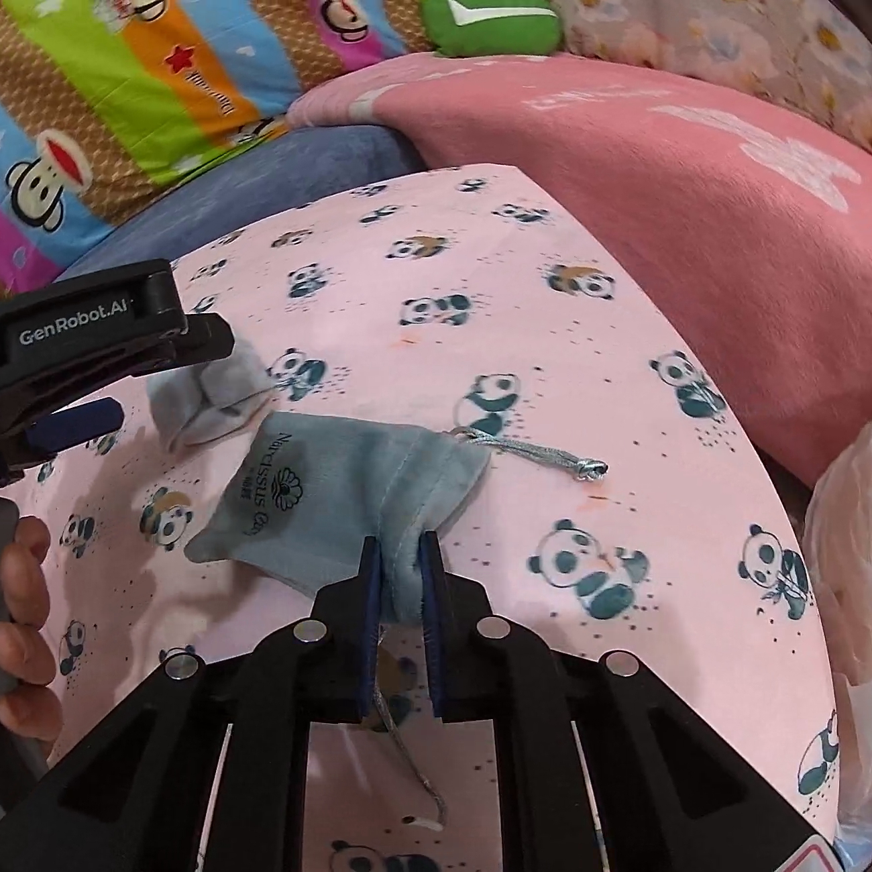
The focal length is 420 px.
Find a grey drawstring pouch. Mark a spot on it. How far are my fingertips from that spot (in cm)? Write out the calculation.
Where the fingertips would meet: pixel (405, 566), depth ≈ 12.9 cm
Grey drawstring pouch: pixel (333, 490), depth ≈ 13.3 cm
Forward = object depth − fingertip depth = 13.3 − 12.9 = 0.4 cm
Right of the fingertips ≈ -2.3 cm
Down from the fingertips ≈ -2.4 cm
Distance = √(forward² + right² + down²) = √(0.4² + (-2.3)² + (-2.4)²) = 3.3 cm
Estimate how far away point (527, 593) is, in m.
0.114
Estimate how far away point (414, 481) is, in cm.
13.1
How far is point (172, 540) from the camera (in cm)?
15.6
